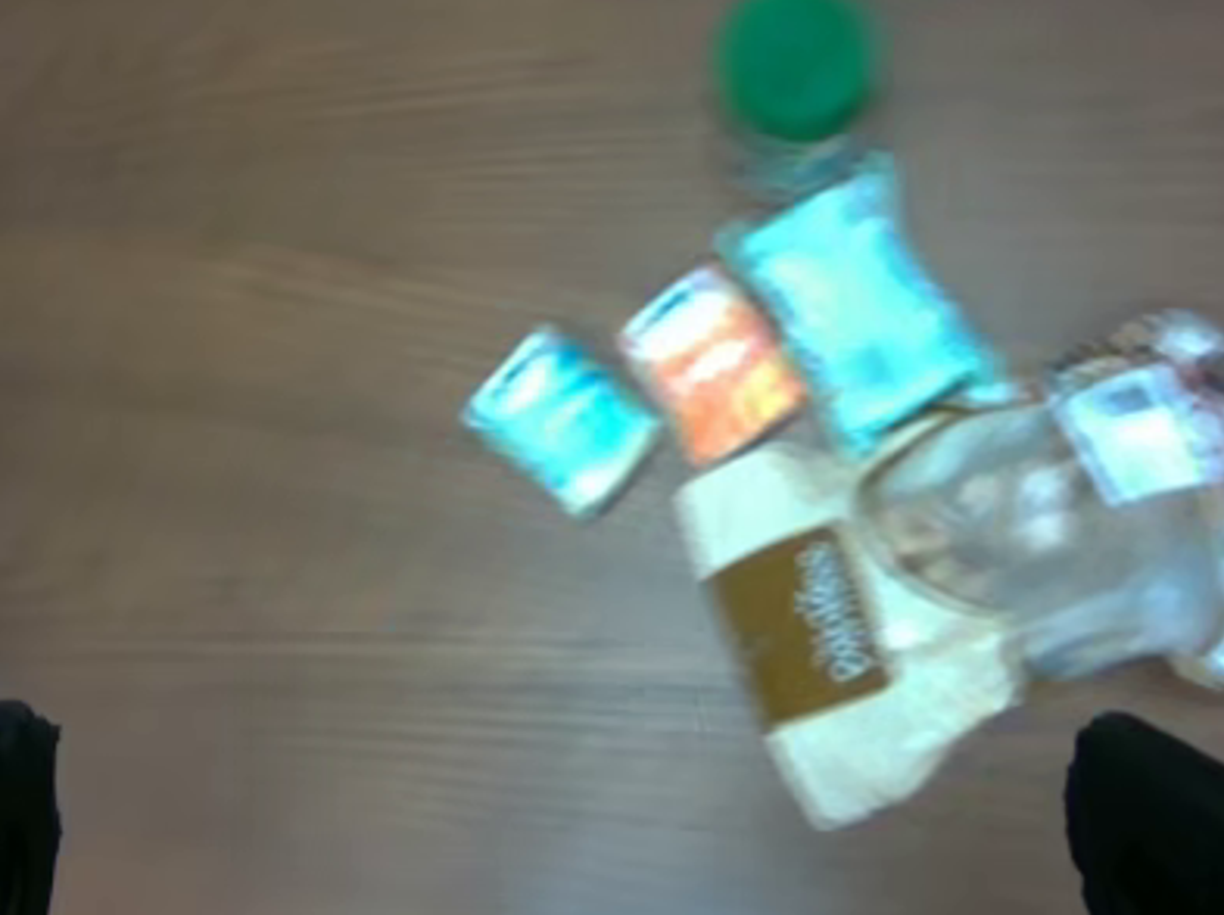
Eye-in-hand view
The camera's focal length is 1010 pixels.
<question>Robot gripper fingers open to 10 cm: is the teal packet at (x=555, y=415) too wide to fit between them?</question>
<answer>no</answer>
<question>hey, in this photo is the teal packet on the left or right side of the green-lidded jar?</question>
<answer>left</answer>
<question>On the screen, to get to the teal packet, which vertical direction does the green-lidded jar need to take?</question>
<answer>down</answer>
